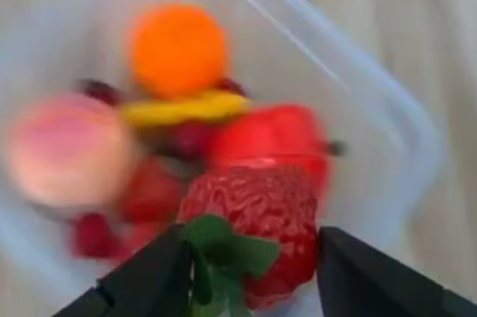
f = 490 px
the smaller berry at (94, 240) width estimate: 2 centimeters
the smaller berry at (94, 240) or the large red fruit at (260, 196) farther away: the smaller berry
